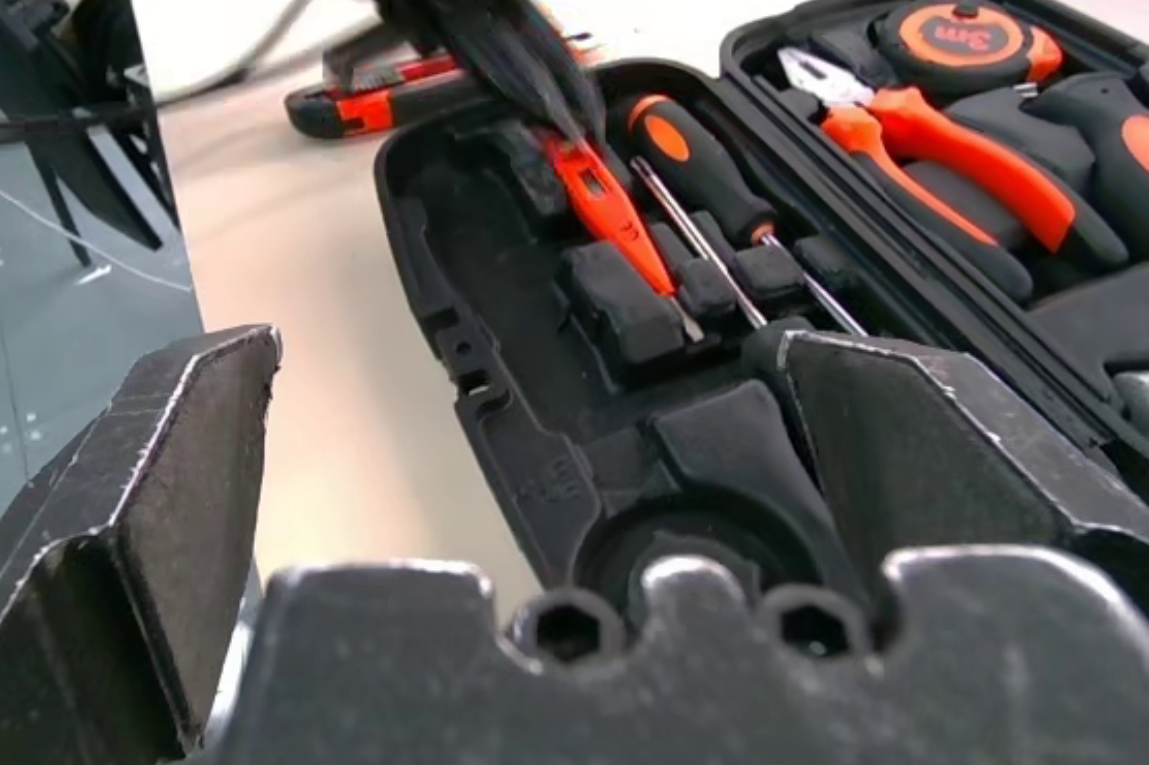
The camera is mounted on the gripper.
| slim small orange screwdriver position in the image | (596, 203) |
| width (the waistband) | Not found. |
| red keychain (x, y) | Not in this picture. |
